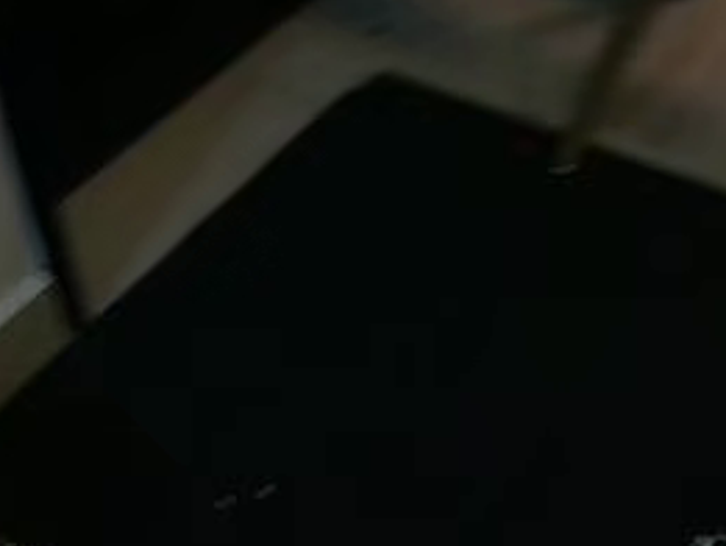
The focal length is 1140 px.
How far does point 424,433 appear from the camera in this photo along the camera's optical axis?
100.0 centimetres

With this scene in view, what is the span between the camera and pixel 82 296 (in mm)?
1107

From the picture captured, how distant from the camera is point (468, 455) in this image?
98.3cm

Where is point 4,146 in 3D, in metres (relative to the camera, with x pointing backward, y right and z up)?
(-0.956, -0.298, 0.104)

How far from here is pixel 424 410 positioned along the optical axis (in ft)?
3.346

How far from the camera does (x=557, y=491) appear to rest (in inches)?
37.72

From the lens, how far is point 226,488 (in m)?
0.952

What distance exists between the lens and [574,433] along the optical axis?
1.006 meters

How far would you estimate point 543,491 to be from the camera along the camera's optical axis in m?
0.957

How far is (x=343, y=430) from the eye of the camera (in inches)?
39.43
